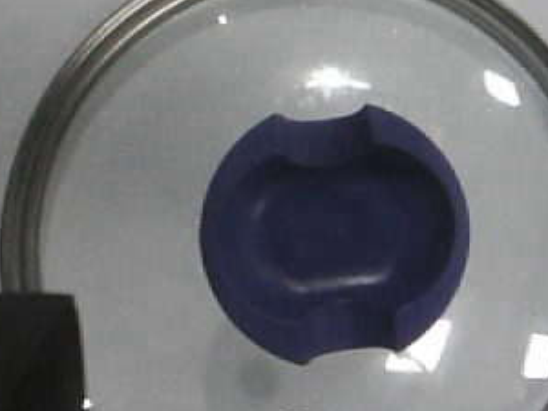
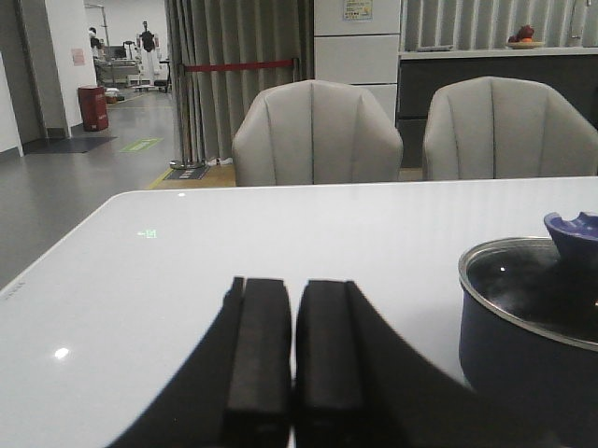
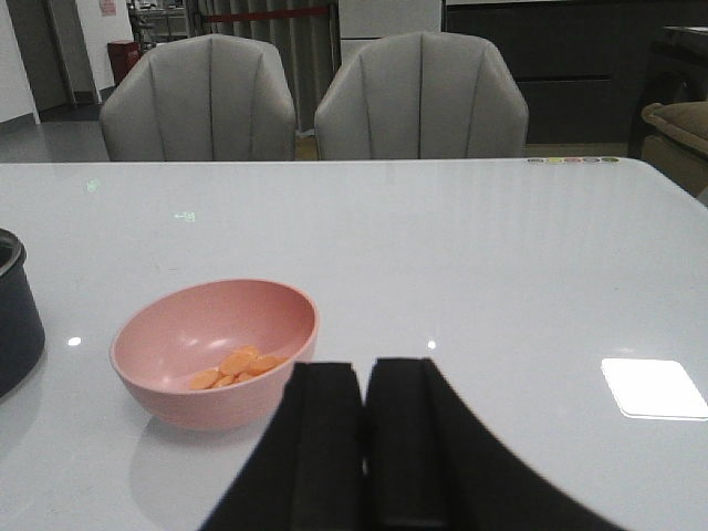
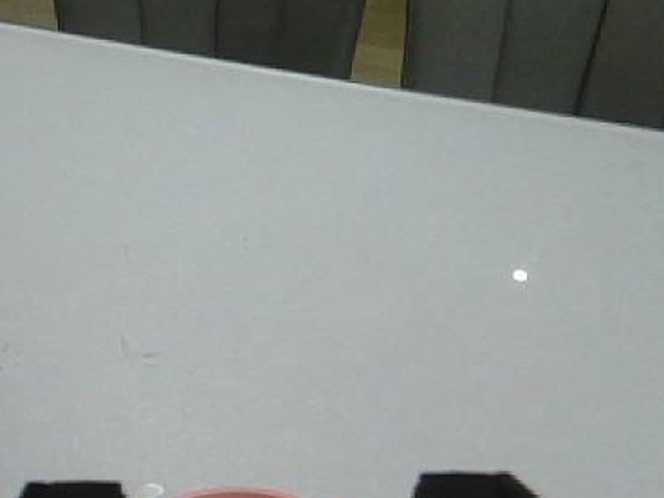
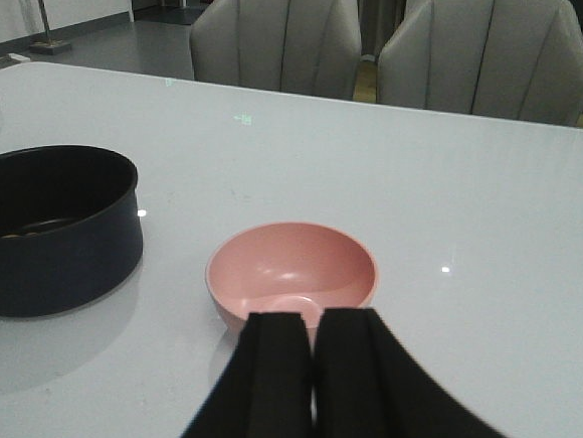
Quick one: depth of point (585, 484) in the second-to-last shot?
49.3 centimetres
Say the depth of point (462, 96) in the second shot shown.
127.7 centimetres
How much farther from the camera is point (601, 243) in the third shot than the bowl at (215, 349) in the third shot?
16.9 centimetres
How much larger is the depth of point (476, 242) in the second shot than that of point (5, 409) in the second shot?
27.4 centimetres
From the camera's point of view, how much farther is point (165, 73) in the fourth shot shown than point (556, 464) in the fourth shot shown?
33.5 centimetres
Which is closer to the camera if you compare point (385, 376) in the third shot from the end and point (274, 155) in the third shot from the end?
point (385, 376) in the third shot from the end
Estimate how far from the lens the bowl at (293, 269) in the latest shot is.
44.6 centimetres
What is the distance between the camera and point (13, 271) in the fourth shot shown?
60.1 centimetres
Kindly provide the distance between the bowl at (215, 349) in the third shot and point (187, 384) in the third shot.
3.6 centimetres
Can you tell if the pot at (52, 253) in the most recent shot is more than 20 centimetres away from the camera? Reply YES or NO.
YES
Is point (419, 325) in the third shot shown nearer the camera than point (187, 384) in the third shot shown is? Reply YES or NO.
NO
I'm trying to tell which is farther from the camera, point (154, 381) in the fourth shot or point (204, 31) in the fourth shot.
point (204, 31) in the fourth shot
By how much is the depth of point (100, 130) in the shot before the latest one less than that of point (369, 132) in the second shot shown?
48.8 centimetres
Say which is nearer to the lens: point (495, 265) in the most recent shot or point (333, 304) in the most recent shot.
point (333, 304) in the most recent shot
